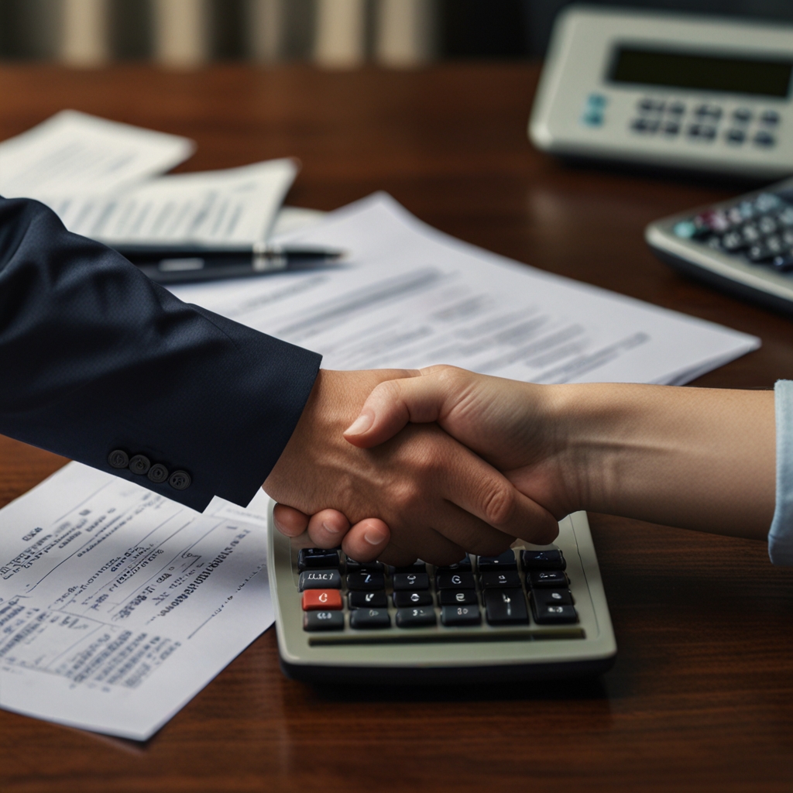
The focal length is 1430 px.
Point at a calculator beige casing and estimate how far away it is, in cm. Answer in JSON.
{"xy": [448, 642], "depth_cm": 49.3}
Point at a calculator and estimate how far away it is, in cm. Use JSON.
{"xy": [443, 615], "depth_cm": 49.9}
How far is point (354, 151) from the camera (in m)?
0.956
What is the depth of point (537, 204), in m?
0.875
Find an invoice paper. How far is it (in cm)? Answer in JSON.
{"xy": [461, 308], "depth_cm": 73.8}
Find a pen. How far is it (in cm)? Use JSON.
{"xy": [220, 260], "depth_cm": 77.7}
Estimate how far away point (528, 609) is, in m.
0.503
